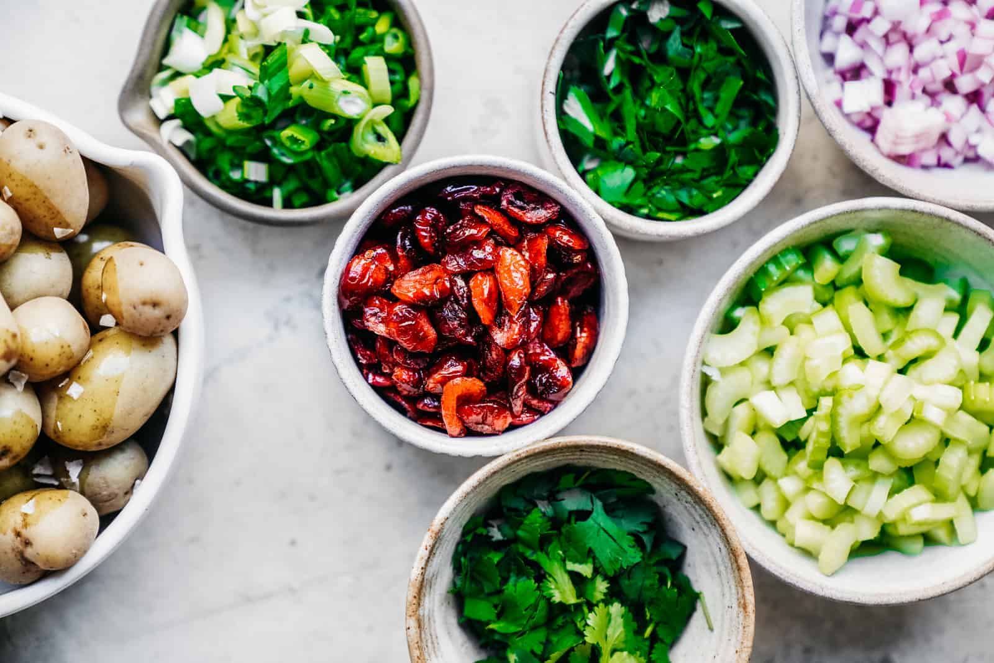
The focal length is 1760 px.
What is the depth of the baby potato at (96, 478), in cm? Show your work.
Edge pixels: (54, 464), (149, 464)
True size: about 2.8 cm
Size in pixels = 149 - 54 = 95 px
Distance from the camera = focal length * true size / size in pixels = 1760 * 2.8 / 95 = 51.9 cm
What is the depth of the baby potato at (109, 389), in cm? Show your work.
Edge pixels: (169, 334), (61, 445)
True size: about 4.5 cm
Size in pixels = sqrt((169 - 61)^2 + (445 - 334)^2) = 155 px
Distance from the camera = focal length * true size / size in pixels = 1760 * 4.5 / 155 = 51.1 cm
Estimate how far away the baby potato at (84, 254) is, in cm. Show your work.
Edge pixels: (127, 229), (70, 299)
True size: about 2.8 cm
Size in pixels = sqrt((127 - 70)^2 + (299 - 229)^2) = 90 px
Distance from the camera = focal length * true size / size in pixels = 1760 * 2.8 / 90 = 54.8 cm
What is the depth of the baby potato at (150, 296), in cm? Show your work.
Edge pixels: (144, 246), (145, 337)
True size: about 2.6 cm
Size in pixels = sqrt((145 - 144)^2 + (337 - 246)^2) = 91 px
Distance from the camera = focal length * true size / size in pixels = 1760 * 2.6 / 91 = 50.3 cm
